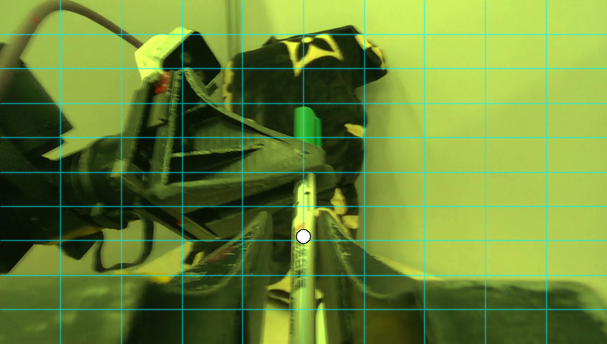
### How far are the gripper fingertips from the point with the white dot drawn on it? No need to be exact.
about 15 mm

